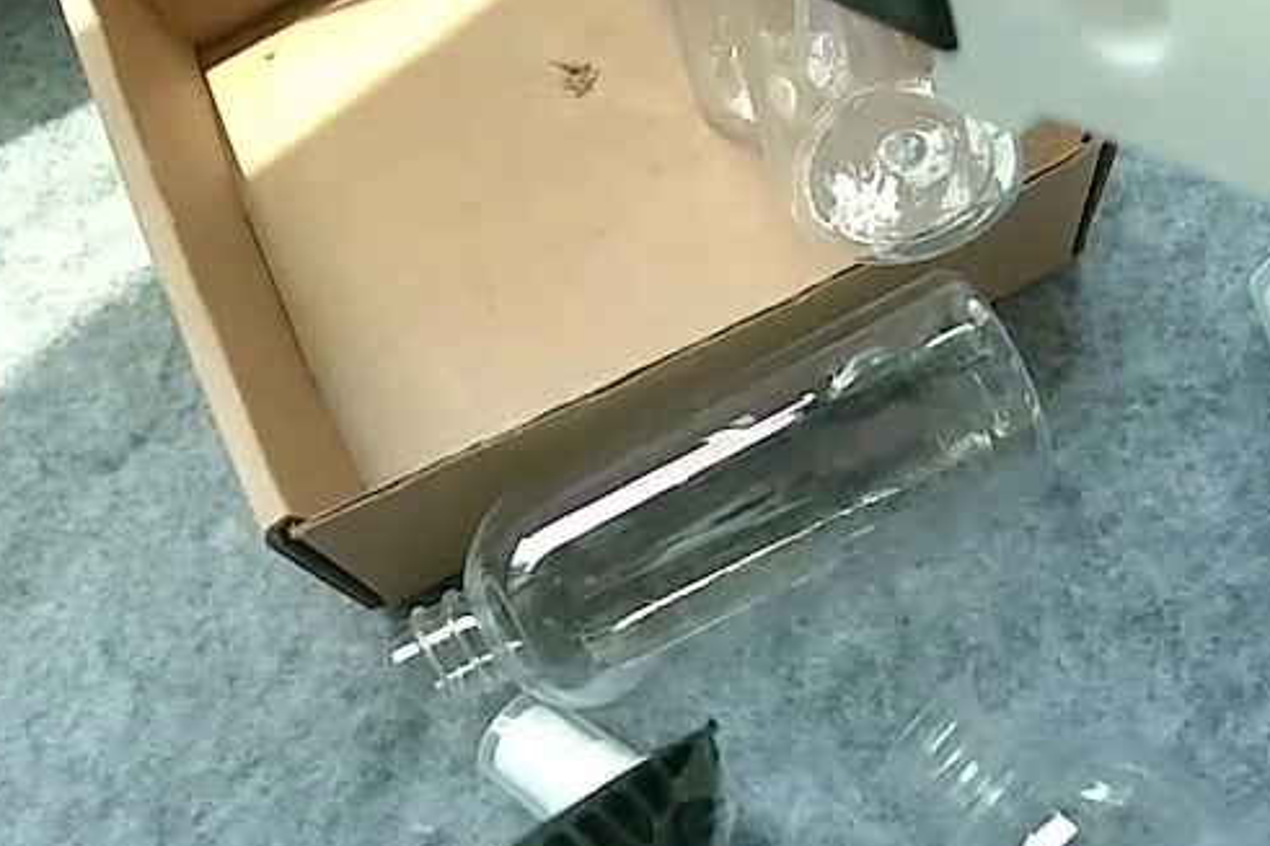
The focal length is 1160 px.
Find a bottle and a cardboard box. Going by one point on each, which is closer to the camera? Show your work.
Bottle: pixel (598, 575), depth ≈ 18.7 cm
Cardboard box: pixel (453, 270), depth ≈ 24.0 cm
Depths: 18.7 < 24.0
Closer: bottle
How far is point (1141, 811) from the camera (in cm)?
19.1
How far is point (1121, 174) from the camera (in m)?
0.23
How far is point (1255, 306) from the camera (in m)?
0.21
